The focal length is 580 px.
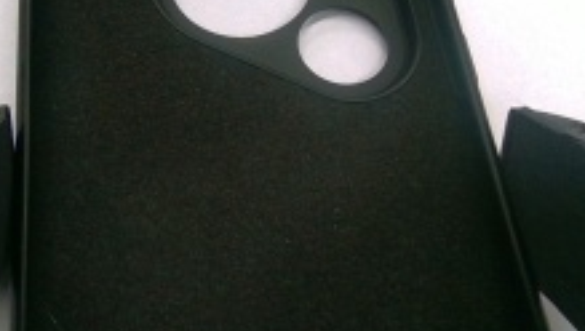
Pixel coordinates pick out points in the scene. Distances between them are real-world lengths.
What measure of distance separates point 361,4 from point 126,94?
0.046m

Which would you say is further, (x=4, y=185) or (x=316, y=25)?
(x=316, y=25)

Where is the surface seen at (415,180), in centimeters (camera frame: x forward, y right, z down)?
(9.4, 1.8, 0.2)

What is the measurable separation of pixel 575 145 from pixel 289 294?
0.139ft

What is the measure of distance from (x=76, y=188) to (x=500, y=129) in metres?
0.069

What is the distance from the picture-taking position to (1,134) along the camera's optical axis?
3.08 inches

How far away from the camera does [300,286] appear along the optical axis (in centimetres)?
8.6

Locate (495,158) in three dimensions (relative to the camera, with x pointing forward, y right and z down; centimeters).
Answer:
(9.7, 3.1, -0.1)

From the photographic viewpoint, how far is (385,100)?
0.099 metres

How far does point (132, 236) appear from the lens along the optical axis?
84mm

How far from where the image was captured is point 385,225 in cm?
9.1

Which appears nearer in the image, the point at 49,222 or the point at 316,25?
the point at 49,222

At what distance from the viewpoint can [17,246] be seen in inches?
3.20

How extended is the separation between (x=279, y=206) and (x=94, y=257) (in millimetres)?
29

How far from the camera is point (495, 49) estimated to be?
10.8 centimetres

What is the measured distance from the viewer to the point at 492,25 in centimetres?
11.0

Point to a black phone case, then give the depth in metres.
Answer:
[257, 212], 0.089 metres
